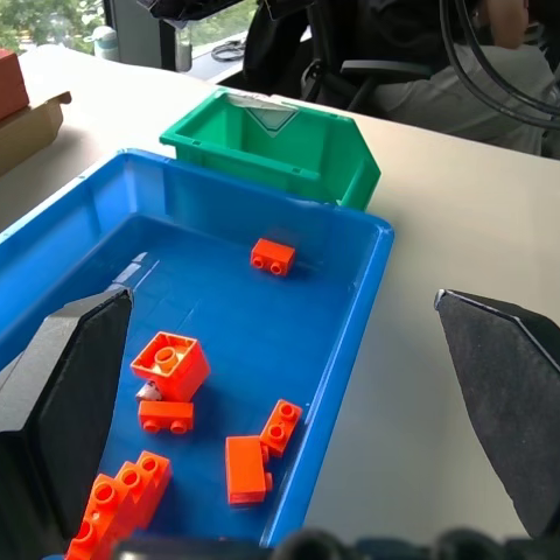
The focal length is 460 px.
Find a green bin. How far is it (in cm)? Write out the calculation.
Pixel: (266, 145)
Opposite edges: (182, 117), (379, 172)
Size in the image = √((379 − 182)² + (172 − 117)²) = 205 px
Real size ≈ 18.3 cm
Distance = focal length × real size / size in the image = 460 × 18.3 / 205 = 41.1 cm
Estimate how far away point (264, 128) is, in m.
0.442
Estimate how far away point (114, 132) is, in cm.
52.6
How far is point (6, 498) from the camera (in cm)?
6.0
